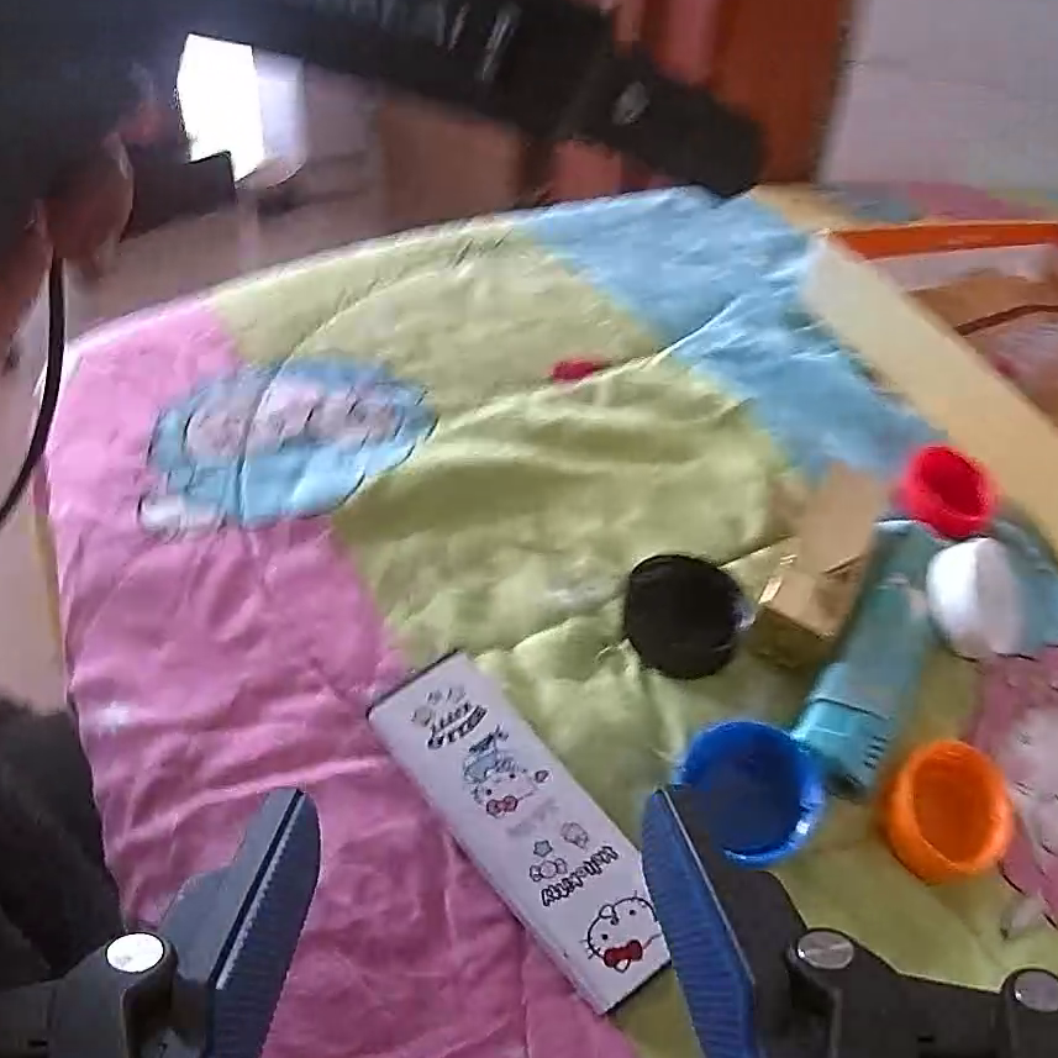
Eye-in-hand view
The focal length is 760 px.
Measure the width of the white Hello Kitty box at pixel (526, 832) from the image.
Answer:
Approx. 1.0in.
Work out how far the orange cup-like cap at pixel (948, 808) is from the camera's viewpoint.
Answer:
Approx. 5.8in.
Estimate how far from the lens the blue cap at pixel (748, 789) is.
Answer:
Approx. 6.0in.
I want the one farther from the camera, the black lid at pixel (683, 616) or the red cap at pixel (946, 489).
Answer:
The red cap.
For this photo, is the white cap at pixel (977, 594) or the white Hello Kitty box at pixel (526, 832) closer to the camera?
Answer:
The white Hello Kitty box.
camera to the teal tube at pixel (872, 659) distance pls
Answer:
Approx. 6.3in.
